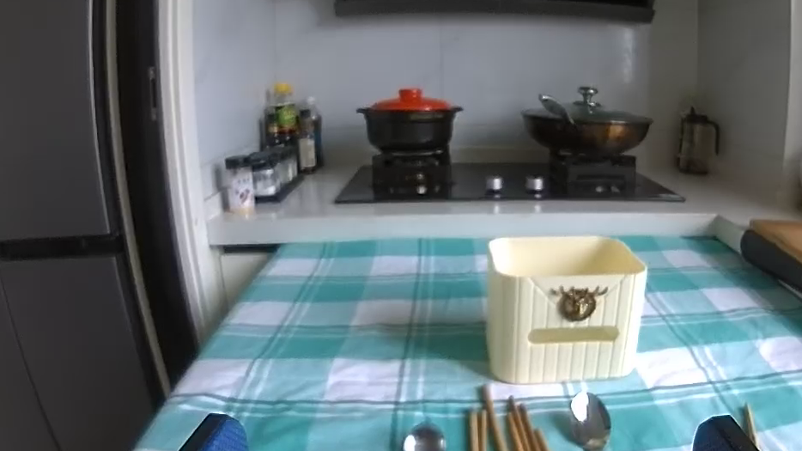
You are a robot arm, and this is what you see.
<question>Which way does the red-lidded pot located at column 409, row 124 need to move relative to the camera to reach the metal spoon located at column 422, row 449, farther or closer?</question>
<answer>Closer</answer>
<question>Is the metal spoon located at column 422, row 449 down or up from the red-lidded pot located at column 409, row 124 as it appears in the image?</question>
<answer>Down</answer>
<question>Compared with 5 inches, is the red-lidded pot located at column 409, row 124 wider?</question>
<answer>Yep</answer>
